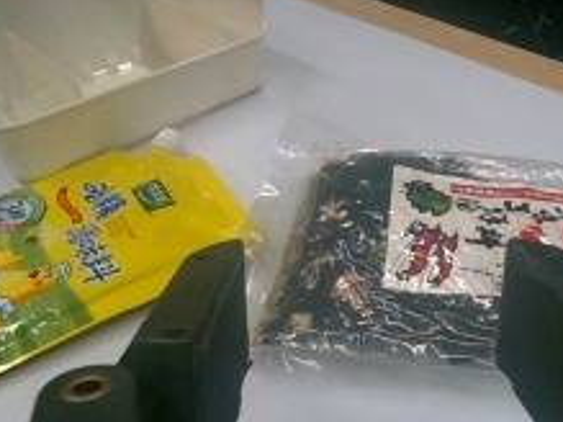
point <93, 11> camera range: 49.5 centimeters
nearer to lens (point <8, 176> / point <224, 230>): Point <224, 230>
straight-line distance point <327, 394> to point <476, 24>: 164.6 centimeters
